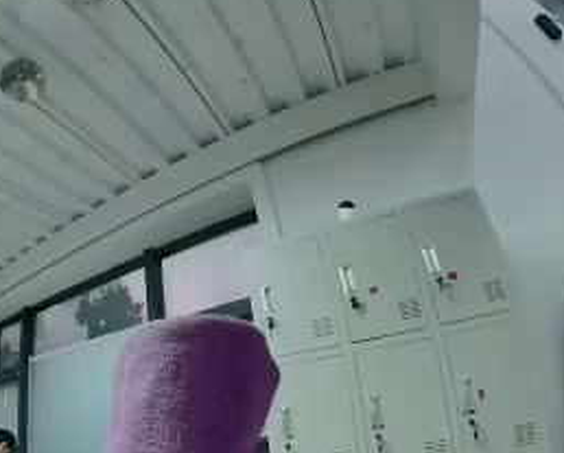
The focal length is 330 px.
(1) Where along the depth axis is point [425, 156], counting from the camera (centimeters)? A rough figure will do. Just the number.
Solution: 206
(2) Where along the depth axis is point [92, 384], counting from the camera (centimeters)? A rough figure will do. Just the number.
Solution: 211
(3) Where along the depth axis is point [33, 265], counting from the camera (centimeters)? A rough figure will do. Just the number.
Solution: 237
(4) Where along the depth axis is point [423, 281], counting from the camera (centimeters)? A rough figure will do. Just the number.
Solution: 121
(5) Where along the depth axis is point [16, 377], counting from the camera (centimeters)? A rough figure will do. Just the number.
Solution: 223
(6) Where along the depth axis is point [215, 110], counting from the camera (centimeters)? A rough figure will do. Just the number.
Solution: 212
